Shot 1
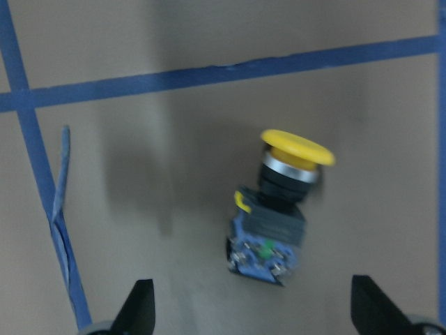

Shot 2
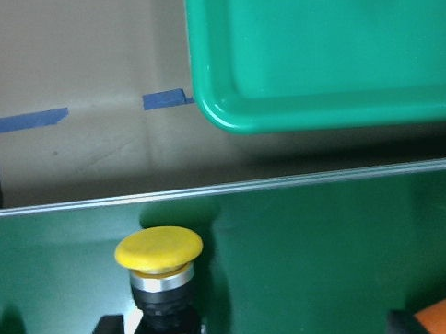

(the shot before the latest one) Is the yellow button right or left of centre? right
